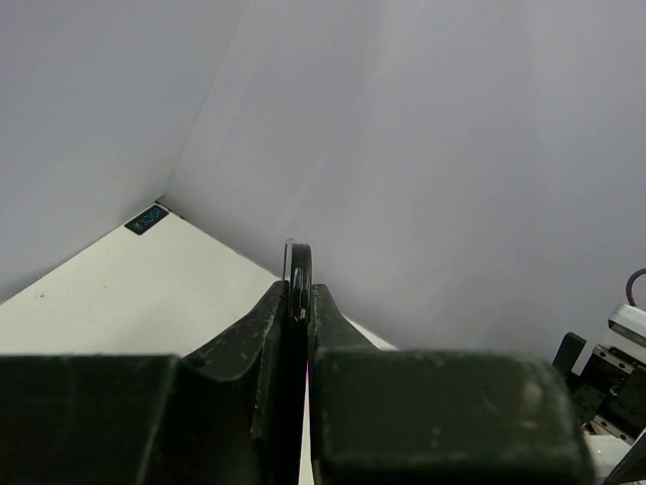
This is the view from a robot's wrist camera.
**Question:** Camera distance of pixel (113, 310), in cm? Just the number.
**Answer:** 56.4

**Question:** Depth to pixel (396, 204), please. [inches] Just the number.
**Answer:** 30.5

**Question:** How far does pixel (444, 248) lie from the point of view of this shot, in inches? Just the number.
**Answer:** 31.4

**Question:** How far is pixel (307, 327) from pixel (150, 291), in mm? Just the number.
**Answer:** 591

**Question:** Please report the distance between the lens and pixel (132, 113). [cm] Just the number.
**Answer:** 53.2

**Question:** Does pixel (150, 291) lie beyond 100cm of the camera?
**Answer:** No.

